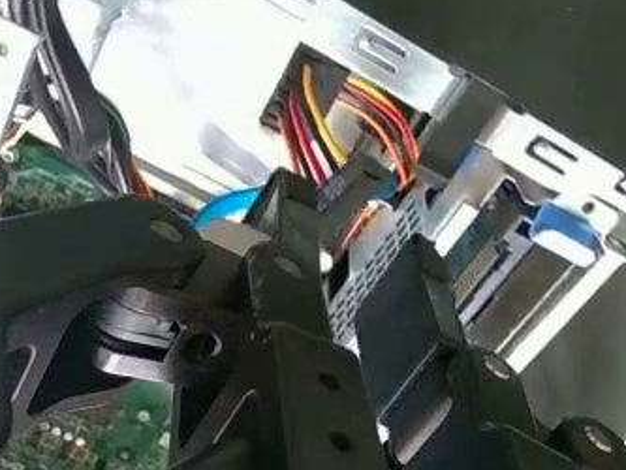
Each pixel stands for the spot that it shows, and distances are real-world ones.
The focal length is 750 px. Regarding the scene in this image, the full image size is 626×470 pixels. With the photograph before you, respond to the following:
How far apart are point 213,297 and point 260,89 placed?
0.243 metres

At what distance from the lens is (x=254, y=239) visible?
126 mm

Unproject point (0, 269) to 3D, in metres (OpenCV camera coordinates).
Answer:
(-0.036, 0.004, 0.086)

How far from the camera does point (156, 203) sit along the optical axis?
115 millimetres

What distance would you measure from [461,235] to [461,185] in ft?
0.049

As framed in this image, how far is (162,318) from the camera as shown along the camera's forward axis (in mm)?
106

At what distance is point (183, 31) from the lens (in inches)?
13.08

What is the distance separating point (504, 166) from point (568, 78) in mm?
46

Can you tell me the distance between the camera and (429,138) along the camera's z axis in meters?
0.173

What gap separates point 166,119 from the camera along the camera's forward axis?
351 mm

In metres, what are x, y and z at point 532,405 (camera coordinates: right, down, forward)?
(0.092, 0.071, 0.308)

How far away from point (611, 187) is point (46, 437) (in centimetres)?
35.0

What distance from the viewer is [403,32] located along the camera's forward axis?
157 mm

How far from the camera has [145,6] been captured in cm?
32.7

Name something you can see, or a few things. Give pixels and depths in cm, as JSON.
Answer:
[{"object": "circuit board", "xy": [74, 450], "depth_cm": 42.0}]

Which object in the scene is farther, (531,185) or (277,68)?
(277,68)

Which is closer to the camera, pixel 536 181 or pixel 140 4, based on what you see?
pixel 536 181

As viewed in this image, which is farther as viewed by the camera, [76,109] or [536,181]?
[76,109]
